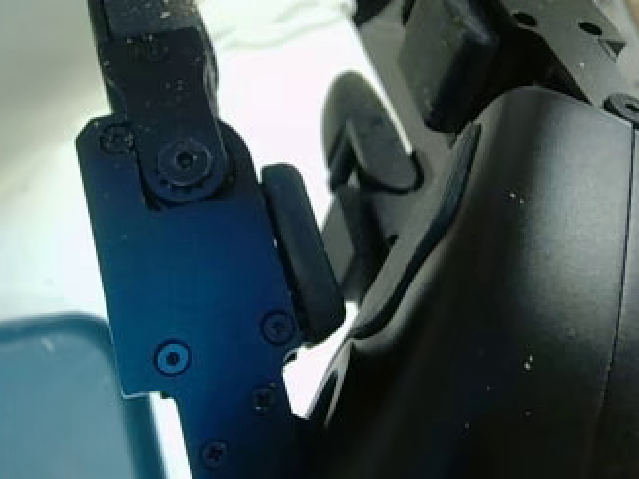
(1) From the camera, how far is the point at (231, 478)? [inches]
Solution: 2.7 inches.
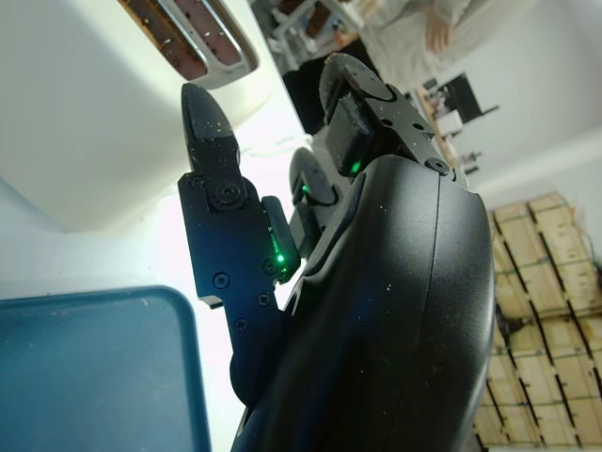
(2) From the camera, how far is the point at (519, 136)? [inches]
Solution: 113.8 inches.
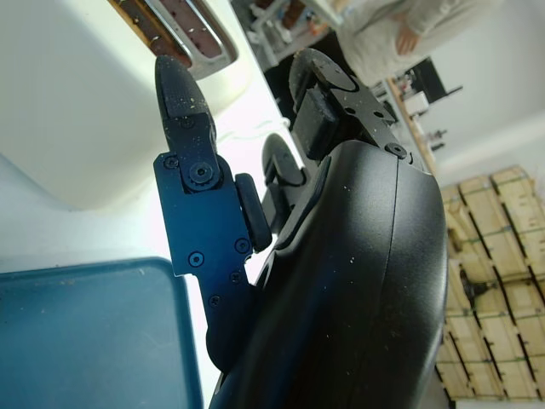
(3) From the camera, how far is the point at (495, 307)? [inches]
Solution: 90.5 inches.
